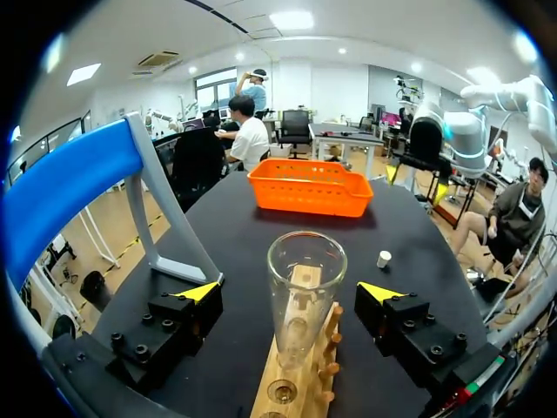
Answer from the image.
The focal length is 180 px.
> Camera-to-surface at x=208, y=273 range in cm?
25.0 centimeters
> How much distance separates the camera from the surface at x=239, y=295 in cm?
25.7 centimeters
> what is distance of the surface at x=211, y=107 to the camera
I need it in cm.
477.8 centimeters
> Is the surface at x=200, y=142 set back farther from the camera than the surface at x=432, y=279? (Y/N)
Y
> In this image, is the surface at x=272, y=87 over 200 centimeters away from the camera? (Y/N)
Y
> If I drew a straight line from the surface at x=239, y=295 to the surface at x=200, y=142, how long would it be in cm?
93.9 centimeters
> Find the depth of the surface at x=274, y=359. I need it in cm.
11.6 centimeters
